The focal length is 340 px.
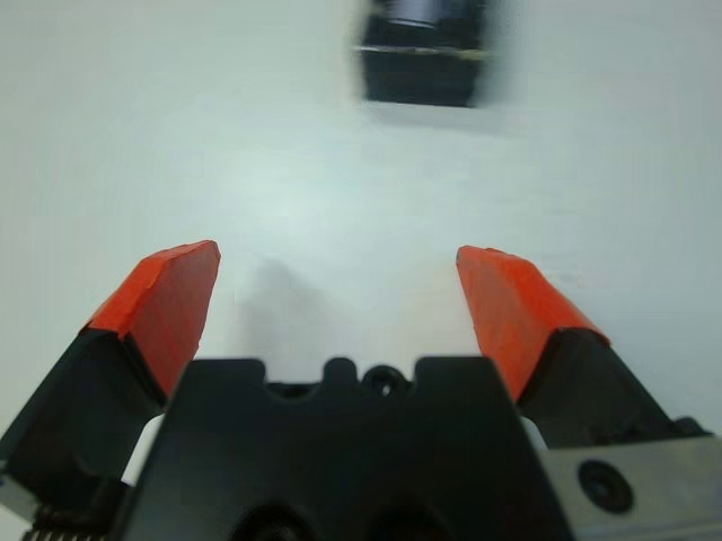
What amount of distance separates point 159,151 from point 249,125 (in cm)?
4.5

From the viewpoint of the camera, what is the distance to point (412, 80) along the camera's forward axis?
0.14m

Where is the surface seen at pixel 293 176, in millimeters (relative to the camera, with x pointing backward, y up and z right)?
(-147, 46, -20)

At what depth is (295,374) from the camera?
0.12m

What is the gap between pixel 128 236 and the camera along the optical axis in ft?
0.48

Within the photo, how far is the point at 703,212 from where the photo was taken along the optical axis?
0.385ft

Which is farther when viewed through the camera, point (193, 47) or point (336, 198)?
point (193, 47)

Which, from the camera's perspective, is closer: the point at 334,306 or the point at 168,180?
the point at 334,306

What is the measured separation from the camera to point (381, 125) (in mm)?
149

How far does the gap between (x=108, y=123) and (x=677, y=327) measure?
10.07 inches

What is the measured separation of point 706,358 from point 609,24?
0.15 meters

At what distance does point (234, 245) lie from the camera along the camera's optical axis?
139mm

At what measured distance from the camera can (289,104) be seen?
0.528ft

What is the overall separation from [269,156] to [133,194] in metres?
0.07

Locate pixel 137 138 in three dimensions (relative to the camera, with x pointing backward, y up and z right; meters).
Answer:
(-0.167, 0.072, -0.100)

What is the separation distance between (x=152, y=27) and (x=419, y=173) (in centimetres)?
18.6

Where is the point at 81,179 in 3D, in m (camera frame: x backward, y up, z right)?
(-0.163, 0.050, -0.124)

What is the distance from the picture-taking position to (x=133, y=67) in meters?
0.19

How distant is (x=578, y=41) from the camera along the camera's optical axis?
152 mm

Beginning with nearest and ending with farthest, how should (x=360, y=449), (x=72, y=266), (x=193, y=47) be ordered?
(x=360, y=449)
(x=72, y=266)
(x=193, y=47)

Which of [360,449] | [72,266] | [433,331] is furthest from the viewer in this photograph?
[72,266]

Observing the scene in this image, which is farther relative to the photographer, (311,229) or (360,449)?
(311,229)

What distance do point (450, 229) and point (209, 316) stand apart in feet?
0.32
